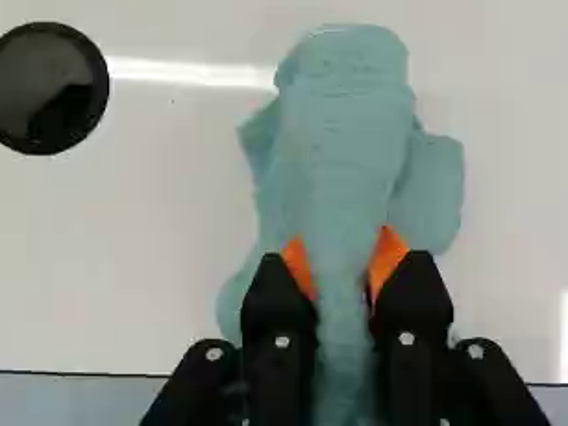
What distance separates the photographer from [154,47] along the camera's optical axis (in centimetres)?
29.6

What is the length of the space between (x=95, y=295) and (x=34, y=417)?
1.021 metres

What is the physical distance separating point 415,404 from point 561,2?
0.932ft

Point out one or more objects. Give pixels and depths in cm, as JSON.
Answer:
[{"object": "green towel", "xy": [345, 136], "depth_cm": 14.7}]

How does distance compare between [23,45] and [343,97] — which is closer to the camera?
[343,97]

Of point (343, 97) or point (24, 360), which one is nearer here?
point (343, 97)

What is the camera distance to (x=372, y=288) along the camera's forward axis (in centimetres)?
13.6

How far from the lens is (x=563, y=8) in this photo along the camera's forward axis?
0.260 meters

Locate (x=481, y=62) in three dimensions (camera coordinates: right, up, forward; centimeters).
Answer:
(13.1, 10.0, 26.9)

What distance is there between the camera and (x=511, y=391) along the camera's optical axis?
110 millimetres

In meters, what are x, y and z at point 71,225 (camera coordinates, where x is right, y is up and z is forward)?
(-0.138, -0.006, 0.311)

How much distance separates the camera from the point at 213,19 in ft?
0.952

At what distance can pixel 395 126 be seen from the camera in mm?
151

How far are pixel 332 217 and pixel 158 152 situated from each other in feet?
0.633

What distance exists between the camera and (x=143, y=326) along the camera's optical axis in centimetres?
30.8

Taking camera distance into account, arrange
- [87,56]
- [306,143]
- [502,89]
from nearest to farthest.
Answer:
1. [306,143]
2. [502,89]
3. [87,56]

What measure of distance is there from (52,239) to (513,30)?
0.335 m

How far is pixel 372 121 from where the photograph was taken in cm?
14.9
